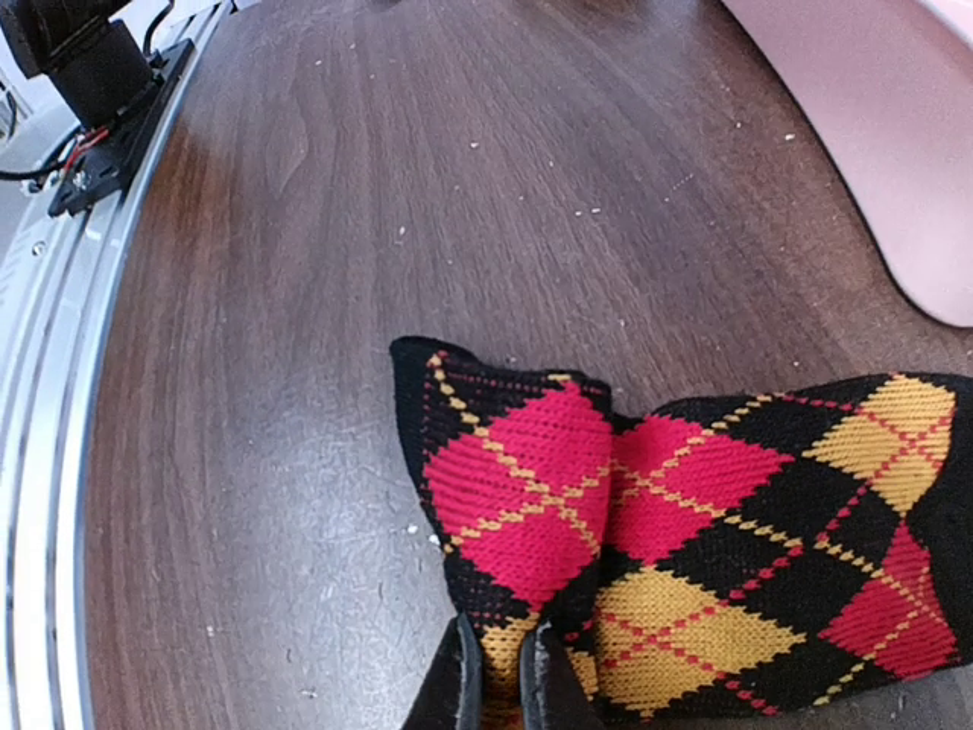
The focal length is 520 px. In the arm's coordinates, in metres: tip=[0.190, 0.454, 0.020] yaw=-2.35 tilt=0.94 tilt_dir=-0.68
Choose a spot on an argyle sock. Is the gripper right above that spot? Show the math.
Argyle sock: pixel (741, 554)
Where the gripper would land: (502, 638)
Error right in the picture ≈ 0.048 m
Error up in the picture ≈ 0.012 m
Picture right, in the arm's axes = (cos(yaw), sin(yaw)) = (cos(-2.35), sin(-2.35)) = (-0.703, -0.711)
Picture up, in the arm's axes = (-sin(yaw), cos(yaw)) = (0.711, -0.703)
Move = error right × picture right + error up × picture up = 0.048 × (-0.703, -0.711) + 0.012 × (0.711, -0.703) = (-0.025, -0.043) m
New position = tip + move = (0.190, 0.454) + (-0.025, -0.043) = (0.165, 0.411) m
Distance to move = √((-0.025)² + (-0.043)²) = 0.050 m
Lined up (within 0.02 m)? 0.050 ≥ 0.02, so no
